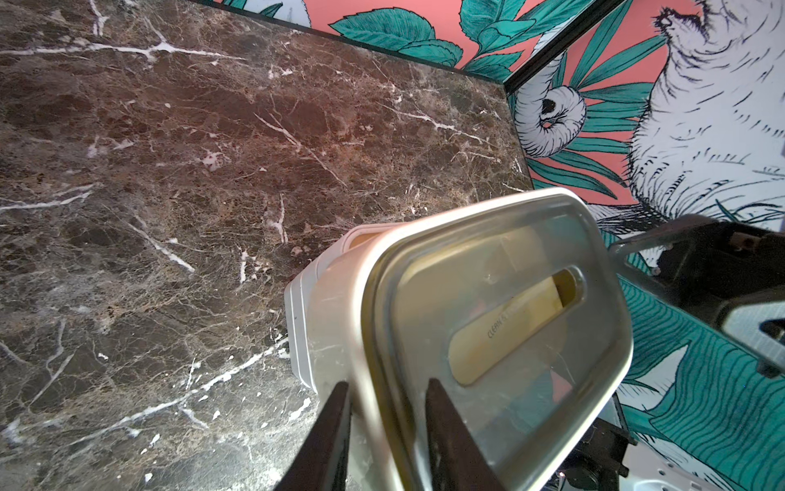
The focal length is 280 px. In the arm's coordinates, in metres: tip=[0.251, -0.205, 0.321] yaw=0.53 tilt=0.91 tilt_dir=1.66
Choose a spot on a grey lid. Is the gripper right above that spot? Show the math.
Grey lid: pixel (530, 365)
Where the gripper would land: (386, 394)
Gap right in the image ≈ 0.085 m
Gap up in the image ≈ 0.005 m
Image right, in the arm's axes = (cos(yaw), sin(yaw)) = (cos(0.53), sin(0.53)) = (0.863, 0.506)
Image up, in the arm's axes = (-sin(yaw), cos(yaw)) = (-0.506, 0.863)
Move = gap right × image right + gap up × image up = 0.085 × (0.863, 0.506) + 0.005 × (-0.506, 0.863) = (0.071, 0.047) m
New position = tip + move = (0.251, -0.205) + (0.071, 0.047) = (0.322, -0.158) m
Distance to move = √(0.071² + 0.047²) = 0.085 m
Lined up (within 0.02 m)? 0.085 ≥ 0.02, so no
